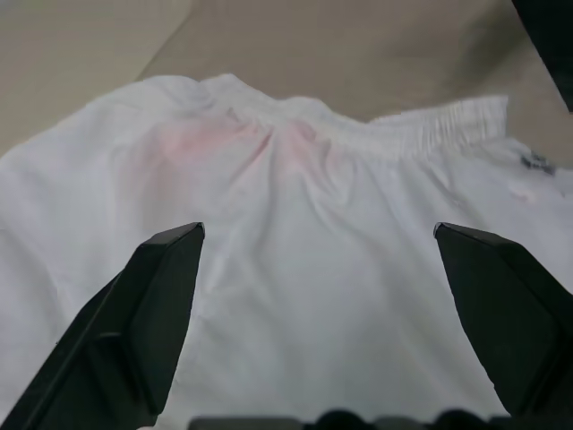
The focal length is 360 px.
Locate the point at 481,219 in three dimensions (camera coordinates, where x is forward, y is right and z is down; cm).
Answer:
(19.3, 10.7, 0.1)

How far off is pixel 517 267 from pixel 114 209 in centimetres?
24.2

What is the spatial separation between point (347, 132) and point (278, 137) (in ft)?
0.16

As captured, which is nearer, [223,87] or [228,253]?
[228,253]

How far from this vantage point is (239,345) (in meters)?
0.17

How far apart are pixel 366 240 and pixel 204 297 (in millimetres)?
96

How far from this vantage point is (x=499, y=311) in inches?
2.98

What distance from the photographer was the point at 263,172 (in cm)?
24.1

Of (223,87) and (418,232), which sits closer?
(418,232)

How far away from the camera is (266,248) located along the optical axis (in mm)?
210

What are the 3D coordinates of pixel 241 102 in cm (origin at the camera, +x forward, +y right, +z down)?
(28.5, -3.7, -9.4)

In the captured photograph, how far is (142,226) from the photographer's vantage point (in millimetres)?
234

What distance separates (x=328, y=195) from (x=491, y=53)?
22.8 centimetres

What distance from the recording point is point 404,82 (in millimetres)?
305

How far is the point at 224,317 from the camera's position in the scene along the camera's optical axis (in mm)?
185

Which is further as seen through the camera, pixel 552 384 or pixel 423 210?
pixel 423 210

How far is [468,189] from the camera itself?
0.20 metres

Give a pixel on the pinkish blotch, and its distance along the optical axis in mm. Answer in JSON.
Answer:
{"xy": [224, 142], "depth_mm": 261}
